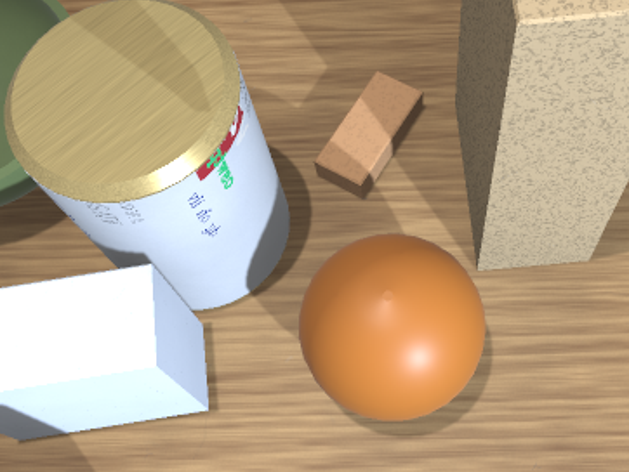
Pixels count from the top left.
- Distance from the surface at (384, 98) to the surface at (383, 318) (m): 0.13 metres
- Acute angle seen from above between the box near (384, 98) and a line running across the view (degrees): 57 degrees
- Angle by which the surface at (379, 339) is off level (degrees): 23 degrees
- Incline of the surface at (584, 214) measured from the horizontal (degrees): 90 degrees
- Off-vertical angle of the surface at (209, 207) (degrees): 0 degrees
